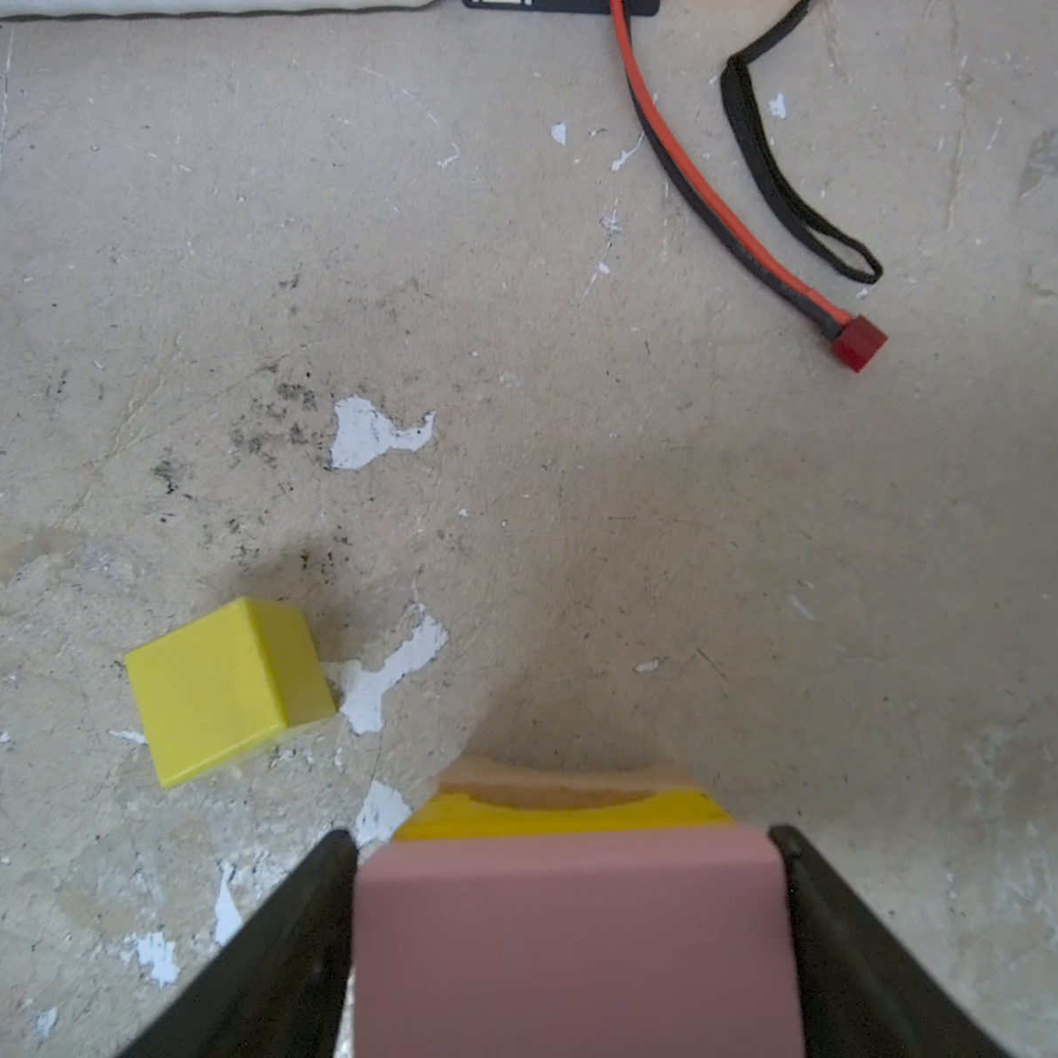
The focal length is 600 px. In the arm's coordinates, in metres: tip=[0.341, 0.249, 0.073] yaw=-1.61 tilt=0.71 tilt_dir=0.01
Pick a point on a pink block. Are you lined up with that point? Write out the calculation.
Pink block: at (574, 944)
Spot straight below the gripper: (551, 864)
Offset right in the image ≈ 0.003 m
Offset up in the image ≈ -0.006 m
Image right, in the arm's axes = (cos(yaw), sin(yaw)) = (cos(-1.61), sin(-1.61)) = (-0.039, -0.999)
Image up, in the arm's axes = (-sin(yaw), cos(yaw)) = (0.999, -0.039)
Move = offset right × image right + offset up × image up = 0.003 × (-0.039, -0.999) + (-0.006) × (0.999, -0.039) = (-0.006, -0.003) m
Target = tip + move = (0.341, 0.249) + (-0.006, -0.003) = (0.335, 0.246) m
Length of the move = √((-0.006)² + (-0.003)²) = 0.007 m
Lined up (within 0.02 m)? 0.007 < 0.02, so yes
